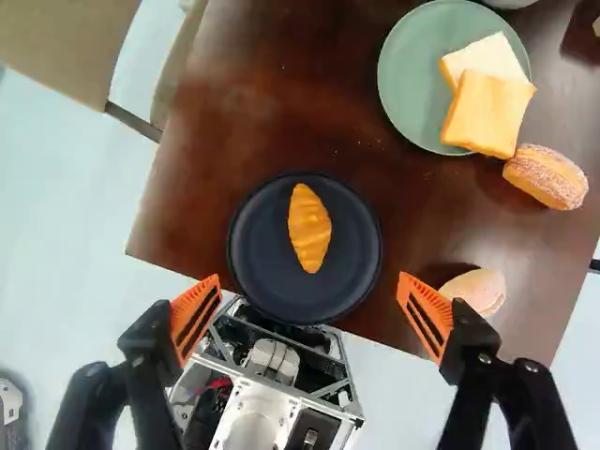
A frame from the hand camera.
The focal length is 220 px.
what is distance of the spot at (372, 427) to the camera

114.1 cm.

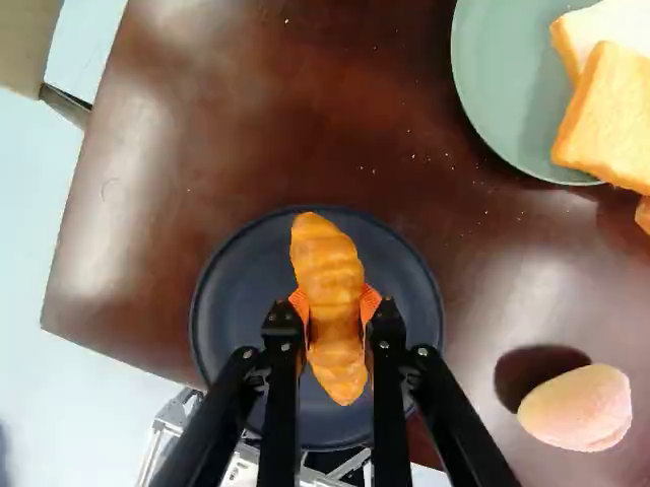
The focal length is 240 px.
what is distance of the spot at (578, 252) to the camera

25.4 cm.

